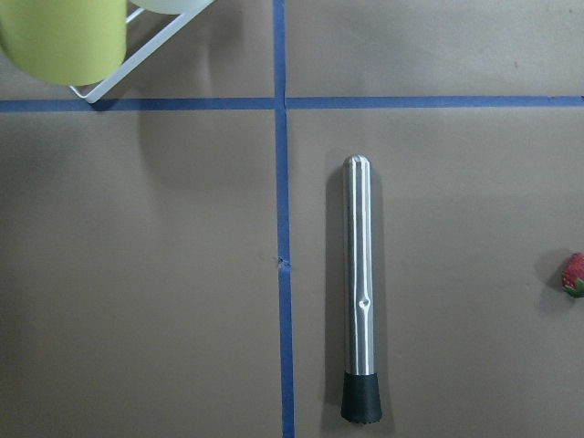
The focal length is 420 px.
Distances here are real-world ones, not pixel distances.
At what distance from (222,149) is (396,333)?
0.688 ft

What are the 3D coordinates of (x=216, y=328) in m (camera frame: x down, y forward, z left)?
(0.087, 0.343, 0.061)

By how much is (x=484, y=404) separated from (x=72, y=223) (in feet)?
1.211

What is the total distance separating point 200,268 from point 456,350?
0.223m

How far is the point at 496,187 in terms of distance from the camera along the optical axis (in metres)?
0.362

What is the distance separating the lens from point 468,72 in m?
0.364

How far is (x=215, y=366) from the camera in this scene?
0.342 meters

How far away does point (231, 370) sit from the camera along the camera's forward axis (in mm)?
342

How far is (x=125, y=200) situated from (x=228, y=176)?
85 mm

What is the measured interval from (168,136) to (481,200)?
0.267m

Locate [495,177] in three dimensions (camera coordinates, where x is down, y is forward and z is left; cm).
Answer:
(-3.8, 36.2, -17.3)

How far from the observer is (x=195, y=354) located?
341 mm

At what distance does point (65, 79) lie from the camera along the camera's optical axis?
252 millimetres

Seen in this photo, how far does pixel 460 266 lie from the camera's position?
35.7 centimetres

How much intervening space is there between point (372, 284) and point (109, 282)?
210mm

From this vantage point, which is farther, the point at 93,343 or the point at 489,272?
the point at 489,272

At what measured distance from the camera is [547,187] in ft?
1.195

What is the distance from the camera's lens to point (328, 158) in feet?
1.162

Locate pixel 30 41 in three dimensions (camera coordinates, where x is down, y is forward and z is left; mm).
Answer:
(-98, 229, 142)
